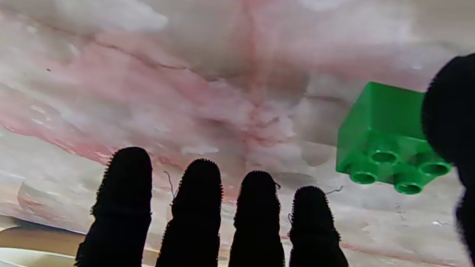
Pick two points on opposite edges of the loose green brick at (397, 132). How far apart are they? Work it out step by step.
Actual size ≈ 3.3 cm
Endpoints: (387, 183), (407, 89)
Apparent size = √((407 − 387)² + (183 − 89)²) = 96 px
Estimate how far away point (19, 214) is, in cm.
44.8
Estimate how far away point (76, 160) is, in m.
0.237
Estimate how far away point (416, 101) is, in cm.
11.0
